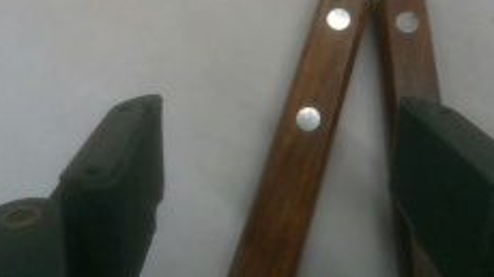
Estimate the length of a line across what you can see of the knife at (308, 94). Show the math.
Physical size ≈ 1.3 cm
Endpoints: (290, 89), (339, 105)
Size in pixels = √((339 - 290)² + (105 - 89)²) = 52 px
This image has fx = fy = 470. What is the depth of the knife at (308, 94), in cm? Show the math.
Depth = focal length · physical size / size in pixels = 470 · 1.3 / 52 = 11.8 cm
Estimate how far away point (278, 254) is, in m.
0.112
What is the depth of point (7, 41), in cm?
14.0
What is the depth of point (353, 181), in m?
0.124
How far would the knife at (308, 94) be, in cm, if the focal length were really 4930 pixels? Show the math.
Depth = focal length · physical size / size in pixels = 4930 · 1.3 / 52 = 123.2 cm
